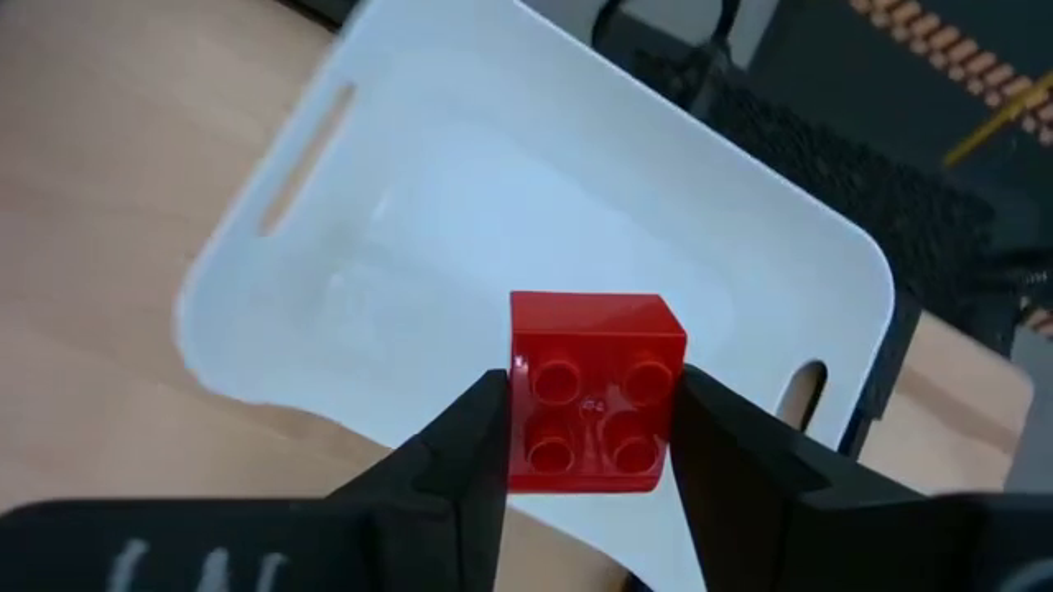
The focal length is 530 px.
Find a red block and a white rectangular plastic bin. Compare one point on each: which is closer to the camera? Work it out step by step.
Red block: at (598, 342), depth ≈ 9.4 cm
White rectangular plastic bin: at (514, 175), depth ≈ 22.8 cm
Compare the depths: 9.4 < 22.8
Closer: red block
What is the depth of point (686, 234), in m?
0.23
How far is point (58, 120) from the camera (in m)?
0.20
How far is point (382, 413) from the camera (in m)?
0.21
